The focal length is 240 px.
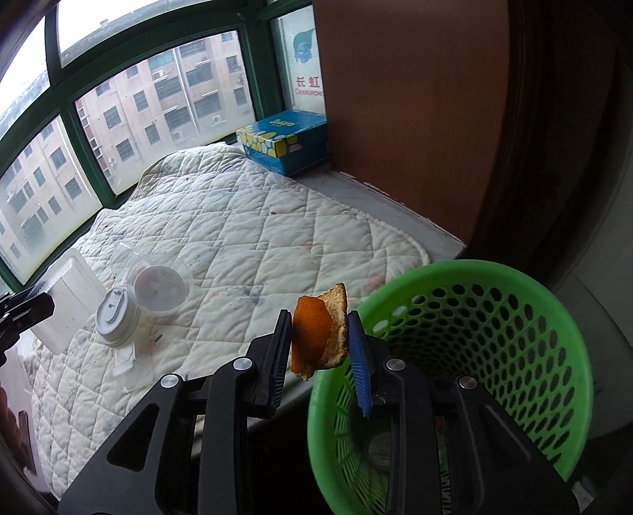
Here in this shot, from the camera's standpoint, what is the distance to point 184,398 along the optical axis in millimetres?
62

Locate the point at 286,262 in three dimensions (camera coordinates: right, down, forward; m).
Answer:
(-0.041, 0.008, 0.304)

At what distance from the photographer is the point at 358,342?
9.5 centimetres

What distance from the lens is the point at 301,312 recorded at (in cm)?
12.0

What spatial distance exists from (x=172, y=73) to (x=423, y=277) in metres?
0.83

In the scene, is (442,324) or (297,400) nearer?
(297,400)

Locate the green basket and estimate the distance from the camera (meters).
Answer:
(475, 277), 0.201 meters

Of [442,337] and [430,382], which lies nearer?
[430,382]

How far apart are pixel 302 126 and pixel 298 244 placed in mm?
274

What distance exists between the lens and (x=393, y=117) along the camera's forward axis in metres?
0.28

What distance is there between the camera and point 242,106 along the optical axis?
69.9cm

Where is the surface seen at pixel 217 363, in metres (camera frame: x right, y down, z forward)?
(-0.104, 0.110, 0.217)

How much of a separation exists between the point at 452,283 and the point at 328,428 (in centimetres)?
16.8

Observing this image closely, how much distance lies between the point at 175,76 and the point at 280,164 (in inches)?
20.77

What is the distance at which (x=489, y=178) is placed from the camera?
210mm

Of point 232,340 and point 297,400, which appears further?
point 232,340

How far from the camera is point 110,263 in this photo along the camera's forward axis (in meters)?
0.37

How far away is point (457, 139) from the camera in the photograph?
0.22 metres
